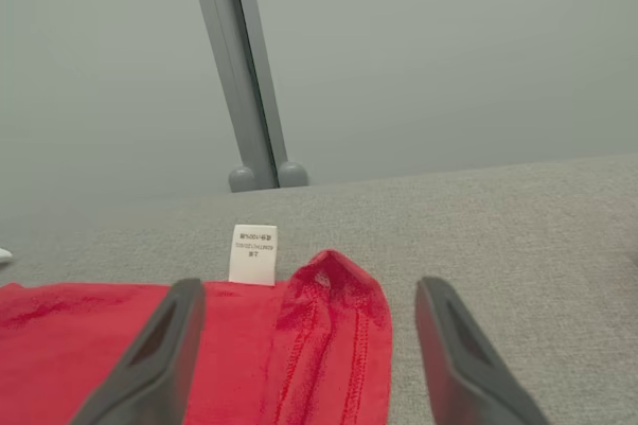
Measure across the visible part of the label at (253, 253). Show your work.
Physical size ≈ 3.1 cm
Edge pixels: (251, 283), (255, 225)
Apparent size = √((255 - 251)² + (283 - 225)²) = 58 px
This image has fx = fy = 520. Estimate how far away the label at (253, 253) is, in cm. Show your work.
Distance from the camera = focal length · physical size / apparent size = 520 · 3.1 / 58 = 27.8 cm
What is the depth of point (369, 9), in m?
0.60
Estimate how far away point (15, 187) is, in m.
0.80
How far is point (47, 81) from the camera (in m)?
0.70
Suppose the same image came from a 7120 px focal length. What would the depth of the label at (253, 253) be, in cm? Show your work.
Distance from the camera = focal length · physical size / apparent size = 7120 · 3.1 / 58 = 380.6 cm
